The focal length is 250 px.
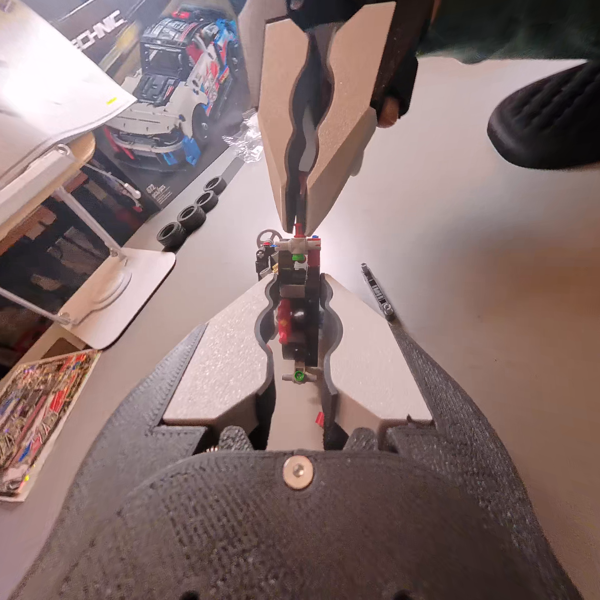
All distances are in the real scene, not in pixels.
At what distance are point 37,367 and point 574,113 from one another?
2.270ft

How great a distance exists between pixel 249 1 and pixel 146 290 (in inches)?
13.35

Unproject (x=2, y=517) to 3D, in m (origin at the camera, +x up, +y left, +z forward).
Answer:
(-0.211, 0.287, 0.243)

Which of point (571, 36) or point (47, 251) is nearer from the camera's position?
point (571, 36)

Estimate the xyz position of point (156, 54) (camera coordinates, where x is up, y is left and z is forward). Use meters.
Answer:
(0.425, 0.249, 0.436)

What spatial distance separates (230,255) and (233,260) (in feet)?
0.043

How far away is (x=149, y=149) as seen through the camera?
0.478 m

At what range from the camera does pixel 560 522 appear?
114 mm

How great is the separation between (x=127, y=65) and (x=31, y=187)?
0.295 metres

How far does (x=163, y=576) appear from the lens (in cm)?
3.8

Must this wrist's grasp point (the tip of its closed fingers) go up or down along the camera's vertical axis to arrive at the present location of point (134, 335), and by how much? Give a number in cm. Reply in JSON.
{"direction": "down", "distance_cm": 6.0}

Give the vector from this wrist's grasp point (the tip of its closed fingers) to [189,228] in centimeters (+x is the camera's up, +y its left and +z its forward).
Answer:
(10.4, 18.3, 26.5)

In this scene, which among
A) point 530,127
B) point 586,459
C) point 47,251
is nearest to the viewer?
point 586,459

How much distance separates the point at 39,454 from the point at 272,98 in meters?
0.406

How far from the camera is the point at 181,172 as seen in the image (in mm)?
531

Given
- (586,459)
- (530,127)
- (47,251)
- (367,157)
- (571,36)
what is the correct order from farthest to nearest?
(47,251) → (367,157) → (530,127) → (571,36) → (586,459)

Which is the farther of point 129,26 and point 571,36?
point 129,26

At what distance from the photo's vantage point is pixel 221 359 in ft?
0.263

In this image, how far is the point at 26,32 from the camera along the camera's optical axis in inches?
12.93

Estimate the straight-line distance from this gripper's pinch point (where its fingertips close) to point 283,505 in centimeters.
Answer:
11.9

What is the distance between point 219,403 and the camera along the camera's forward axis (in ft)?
0.220

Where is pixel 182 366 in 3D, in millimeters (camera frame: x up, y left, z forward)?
(-21, 36, 78)

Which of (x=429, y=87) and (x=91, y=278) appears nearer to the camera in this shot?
(x=429, y=87)

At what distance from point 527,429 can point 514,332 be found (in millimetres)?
57

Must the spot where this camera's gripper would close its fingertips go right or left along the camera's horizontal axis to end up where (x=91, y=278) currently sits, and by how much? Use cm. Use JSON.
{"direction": "left", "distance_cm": 38.5}

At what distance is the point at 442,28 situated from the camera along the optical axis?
0.162m

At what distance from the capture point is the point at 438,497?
0.154 feet
